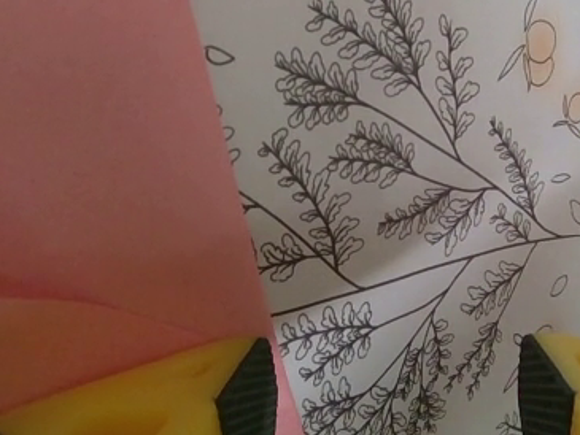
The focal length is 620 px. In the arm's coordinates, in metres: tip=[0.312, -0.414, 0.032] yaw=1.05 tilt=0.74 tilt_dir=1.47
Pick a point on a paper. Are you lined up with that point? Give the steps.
Paper: pixel (29, 70)
Going straight down, the gripper lands at: (340, 327)
Offset right in the image ≈ -0.042 m
Offset up in the image ≈ 0.046 m
Image right, in the arm's axes = (cos(yaw), sin(yaw)) = (cos(1.05), sin(1.05)) = (0.498, 0.867)
Image up, in the arm's axes = (-sin(yaw), cos(yaw)) = (-0.867, 0.498)
Move = offset right × image right + offset up × image up = -0.042 × (0.498, 0.867) + 0.046 × (-0.867, 0.498) = (-0.061, -0.014) m
New position = tip + move = (0.312, -0.414) + (-0.061, -0.014) = (0.251, -0.428) m
Distance to move = √((-0.061)² + (-0.014)²) = 0.063 m
Lined up (within 0.02 m)? 0.063 ≥ 0.02, so no
